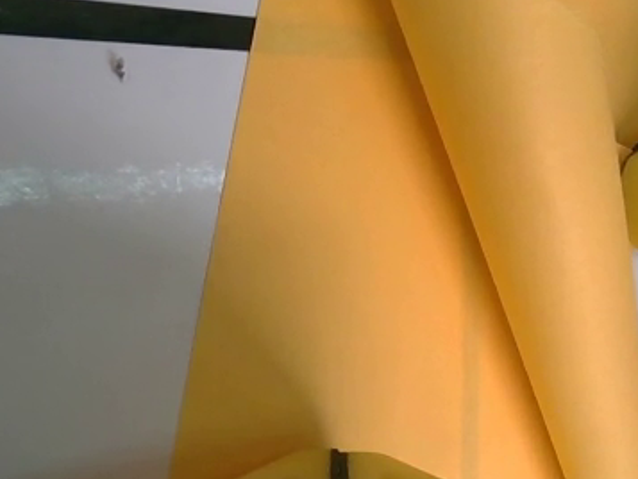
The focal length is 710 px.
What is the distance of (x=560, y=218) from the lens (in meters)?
0.096

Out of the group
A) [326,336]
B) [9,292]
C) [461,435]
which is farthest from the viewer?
[461,435]

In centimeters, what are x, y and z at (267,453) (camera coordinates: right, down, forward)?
(-0.7, 2.7, 9.0)

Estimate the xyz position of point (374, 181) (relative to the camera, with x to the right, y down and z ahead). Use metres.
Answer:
(0.008, -0.008, 0.097)

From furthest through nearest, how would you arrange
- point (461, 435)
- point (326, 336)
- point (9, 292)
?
point (461, 435) → point (326, 336) → point (9, 292)

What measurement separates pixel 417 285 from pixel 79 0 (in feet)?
0.196

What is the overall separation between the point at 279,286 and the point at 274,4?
0.034m

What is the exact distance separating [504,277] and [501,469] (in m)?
0.038

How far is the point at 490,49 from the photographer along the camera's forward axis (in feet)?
0.276

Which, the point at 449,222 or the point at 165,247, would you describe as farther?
the point at 449,222

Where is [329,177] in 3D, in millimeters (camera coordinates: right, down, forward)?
(1, -8, 92)

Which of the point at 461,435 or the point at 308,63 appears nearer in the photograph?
the point at 308,63

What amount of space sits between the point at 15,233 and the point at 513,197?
6.2cm

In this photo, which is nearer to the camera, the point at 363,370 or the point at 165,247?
the point at 165,247

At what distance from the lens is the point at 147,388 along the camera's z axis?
0.259 feet

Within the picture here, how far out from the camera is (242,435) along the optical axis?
0.088 m

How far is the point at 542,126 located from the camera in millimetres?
89

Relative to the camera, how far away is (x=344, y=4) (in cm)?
9.1

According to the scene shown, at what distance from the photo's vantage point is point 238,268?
8.5cm

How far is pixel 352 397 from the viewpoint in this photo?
3.88 inches

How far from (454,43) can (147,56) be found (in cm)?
3.7

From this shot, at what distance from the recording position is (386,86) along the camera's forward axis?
0.096 meters

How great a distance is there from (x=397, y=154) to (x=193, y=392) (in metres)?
0.042
